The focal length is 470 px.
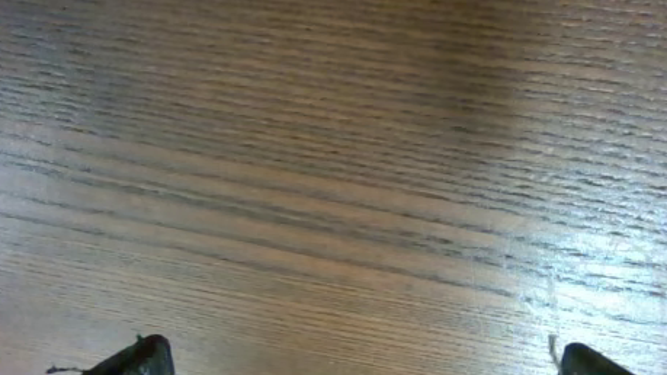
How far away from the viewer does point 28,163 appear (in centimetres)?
15.0

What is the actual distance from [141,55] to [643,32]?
0.117 m

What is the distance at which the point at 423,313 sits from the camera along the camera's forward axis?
14.5 centimetres

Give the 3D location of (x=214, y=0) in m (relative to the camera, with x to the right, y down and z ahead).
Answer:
(-0.027, -0.043, 0.112)

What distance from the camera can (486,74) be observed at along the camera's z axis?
0.345 ft

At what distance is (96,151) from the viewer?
0.142 m

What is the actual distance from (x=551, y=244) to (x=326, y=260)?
0.064 metres

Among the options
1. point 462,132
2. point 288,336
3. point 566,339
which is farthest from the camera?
point 288,336

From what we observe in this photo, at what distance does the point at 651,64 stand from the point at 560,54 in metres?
0.019

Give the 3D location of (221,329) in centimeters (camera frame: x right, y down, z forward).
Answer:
(-3.9, 5.0, 16.9)

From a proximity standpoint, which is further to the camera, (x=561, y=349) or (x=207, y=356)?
(x=207, y=356)

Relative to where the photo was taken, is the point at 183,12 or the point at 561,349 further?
the point at 561,349

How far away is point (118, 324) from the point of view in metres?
0.181

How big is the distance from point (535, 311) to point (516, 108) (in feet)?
0.211

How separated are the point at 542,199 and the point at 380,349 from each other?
0.075 metres

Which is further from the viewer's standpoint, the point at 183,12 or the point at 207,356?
the point at 207,356

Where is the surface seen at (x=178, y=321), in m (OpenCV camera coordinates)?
(-0.055, 0.048, 0.172)

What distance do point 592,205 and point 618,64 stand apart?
1.42 inches

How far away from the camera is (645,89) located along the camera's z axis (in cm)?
9.9

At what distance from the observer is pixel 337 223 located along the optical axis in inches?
5.32

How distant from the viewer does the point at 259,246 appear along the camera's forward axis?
146 millimetres

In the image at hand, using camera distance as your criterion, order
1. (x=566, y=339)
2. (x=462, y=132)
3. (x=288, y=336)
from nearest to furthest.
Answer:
(x=462, y=132) < (x=566, y=339) < (x=288, y=336)

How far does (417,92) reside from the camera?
4.37 inches
